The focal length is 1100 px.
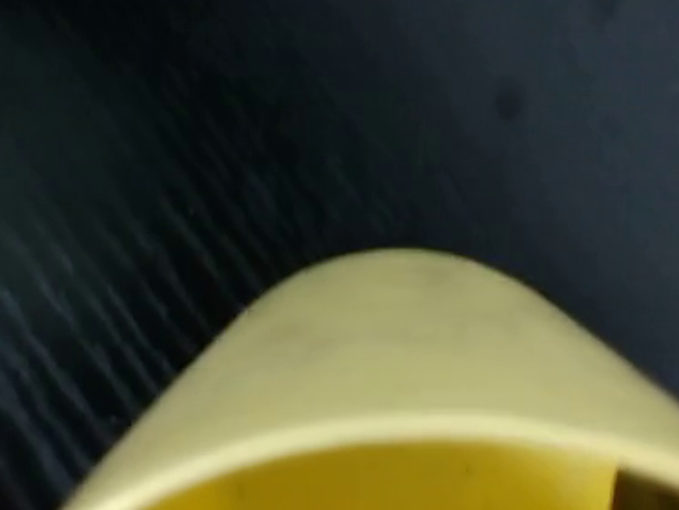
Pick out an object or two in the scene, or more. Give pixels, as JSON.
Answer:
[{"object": "yellow cup", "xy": [386, 368]}]

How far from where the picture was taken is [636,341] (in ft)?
0.637

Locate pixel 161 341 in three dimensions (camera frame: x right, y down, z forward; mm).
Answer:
(-31, 15, 192)

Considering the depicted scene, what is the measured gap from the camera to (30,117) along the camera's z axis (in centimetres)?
19.3

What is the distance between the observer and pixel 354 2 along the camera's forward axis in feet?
0.640

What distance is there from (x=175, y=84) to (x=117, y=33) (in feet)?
0.046

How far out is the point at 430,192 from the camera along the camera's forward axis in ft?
0.635

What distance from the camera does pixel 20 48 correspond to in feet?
0.634

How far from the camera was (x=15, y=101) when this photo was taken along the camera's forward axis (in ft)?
0.633

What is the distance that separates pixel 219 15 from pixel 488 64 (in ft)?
0.159

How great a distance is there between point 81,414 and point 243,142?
0.183 feet

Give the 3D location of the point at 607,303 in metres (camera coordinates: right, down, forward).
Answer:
(0.046, 0.008, 0.194)

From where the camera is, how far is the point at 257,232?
19.3 centimetres

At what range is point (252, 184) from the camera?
0.193 meters

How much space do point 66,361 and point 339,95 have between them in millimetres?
67
